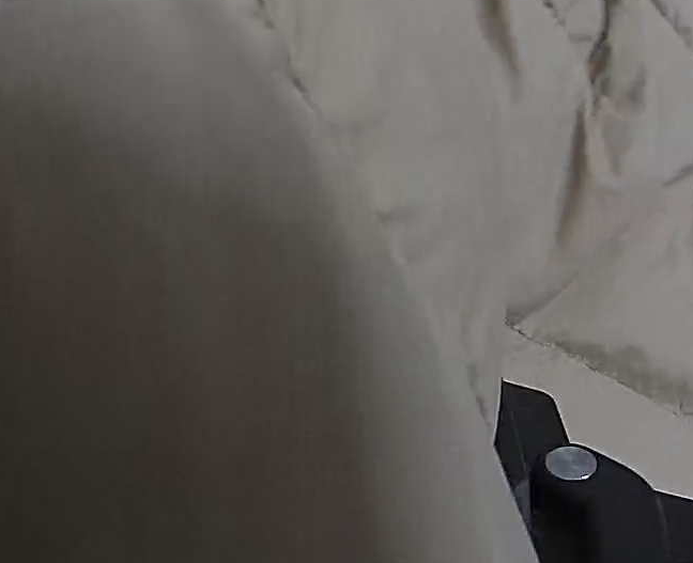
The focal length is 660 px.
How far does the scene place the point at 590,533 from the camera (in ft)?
0.220

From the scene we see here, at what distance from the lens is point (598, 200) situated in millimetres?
159

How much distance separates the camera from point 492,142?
0.437 feet

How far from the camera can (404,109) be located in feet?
0.382

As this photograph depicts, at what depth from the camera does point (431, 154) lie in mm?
121

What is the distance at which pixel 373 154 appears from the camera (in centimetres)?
11.1

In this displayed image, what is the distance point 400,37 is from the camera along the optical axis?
117mm

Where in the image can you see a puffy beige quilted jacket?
(497, 77)

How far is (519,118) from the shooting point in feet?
0.471

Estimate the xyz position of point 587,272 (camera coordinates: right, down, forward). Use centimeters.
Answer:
(6.0, -0.1, 15.9)
